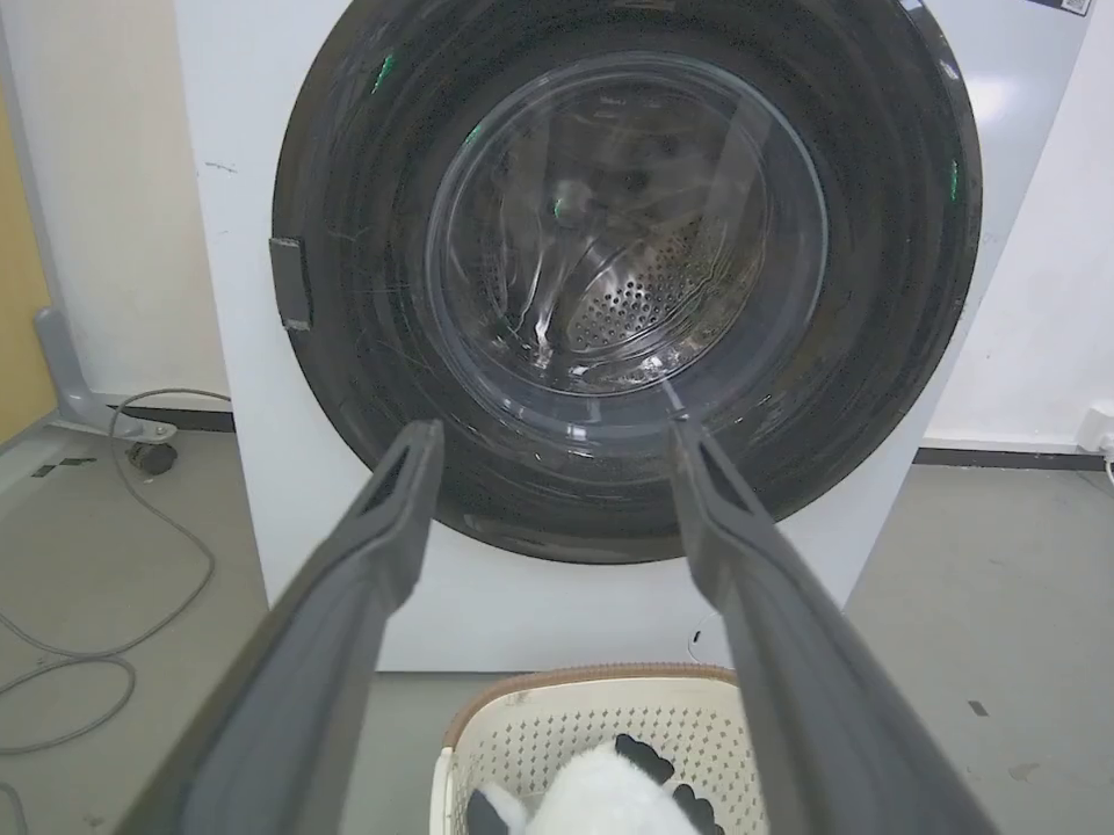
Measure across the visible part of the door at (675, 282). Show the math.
Actual size ≈ 48.4 cm
Endpoints: (275, 282), (968, 282)
Size in pixels = 968 - 275 = 693 px
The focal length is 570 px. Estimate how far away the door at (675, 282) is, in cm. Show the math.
Depth = focal length * actual size / size in pixels = 570 * 48.4 / 693 = 39.8 cm
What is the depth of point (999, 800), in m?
0.572
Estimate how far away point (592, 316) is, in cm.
49.1
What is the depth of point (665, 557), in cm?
52.3
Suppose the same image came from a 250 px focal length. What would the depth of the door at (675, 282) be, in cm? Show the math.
Depth = focal length * actual size / size in pixels = 250 * 48.4 / 693 = 17.5 cm
